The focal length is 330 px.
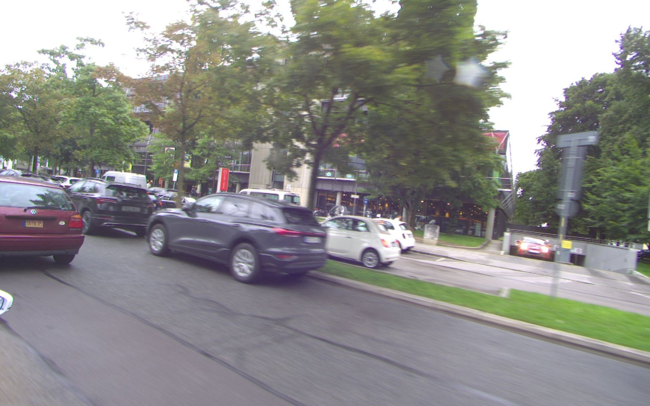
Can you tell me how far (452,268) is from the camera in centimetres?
1302

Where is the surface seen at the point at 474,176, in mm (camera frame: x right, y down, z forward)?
(10457, -2398, 23647)

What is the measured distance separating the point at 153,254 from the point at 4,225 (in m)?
3.72

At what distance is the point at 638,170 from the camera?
73.1 feet

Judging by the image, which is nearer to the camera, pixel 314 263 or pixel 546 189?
pixel 314 263

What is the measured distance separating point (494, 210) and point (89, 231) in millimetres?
31110

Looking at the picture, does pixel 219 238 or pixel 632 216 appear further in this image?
pixel 632 216

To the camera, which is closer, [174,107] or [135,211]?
[135,211]

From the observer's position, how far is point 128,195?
10.0m

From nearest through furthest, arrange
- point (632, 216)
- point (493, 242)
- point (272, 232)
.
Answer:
point (272, 232) → point (632, 216) → point (493, 242)

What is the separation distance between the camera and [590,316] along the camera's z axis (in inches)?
267

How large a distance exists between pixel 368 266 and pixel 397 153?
342cm

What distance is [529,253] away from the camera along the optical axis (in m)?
20.1

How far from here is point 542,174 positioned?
41604mm

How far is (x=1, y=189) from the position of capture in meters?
4.20

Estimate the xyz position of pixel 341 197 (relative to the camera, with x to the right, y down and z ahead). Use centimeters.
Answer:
(172, -158, 3790)

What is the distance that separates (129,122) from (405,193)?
1834 cm

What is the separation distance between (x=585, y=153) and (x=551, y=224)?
1442 inches

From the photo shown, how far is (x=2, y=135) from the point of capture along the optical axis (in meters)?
21.5

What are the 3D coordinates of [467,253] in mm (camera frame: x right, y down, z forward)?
(7702, 2166, 18317)

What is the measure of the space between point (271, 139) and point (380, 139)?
4.40 metres

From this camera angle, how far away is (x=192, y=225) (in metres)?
7.27

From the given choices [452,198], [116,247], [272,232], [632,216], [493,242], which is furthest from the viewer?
[493,242]
